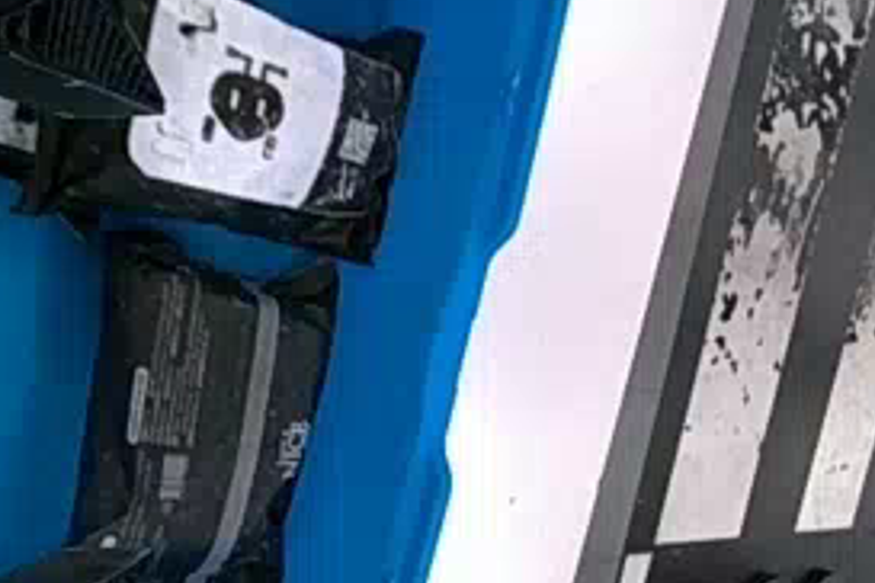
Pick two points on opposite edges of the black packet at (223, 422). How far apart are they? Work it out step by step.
Actual span ≈ 7.6 cm
Endpoints: (90, 407), (309, 433)
Apparent span = √((309 - 90)² + (433 - 407)²) = 221 px
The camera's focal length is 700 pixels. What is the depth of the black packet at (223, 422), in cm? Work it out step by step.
Depth = focal length × actual span / apparent span = 700 × 7.6 / 221 = 24.1 cm
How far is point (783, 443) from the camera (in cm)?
204.0
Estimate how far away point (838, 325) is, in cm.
208.3
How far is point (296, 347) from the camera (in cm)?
25.2
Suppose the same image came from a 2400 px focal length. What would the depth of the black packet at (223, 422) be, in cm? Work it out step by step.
Depth = focal length × actual span / apparent span = 2400 × 7.6 / 221 = 82.5 cm
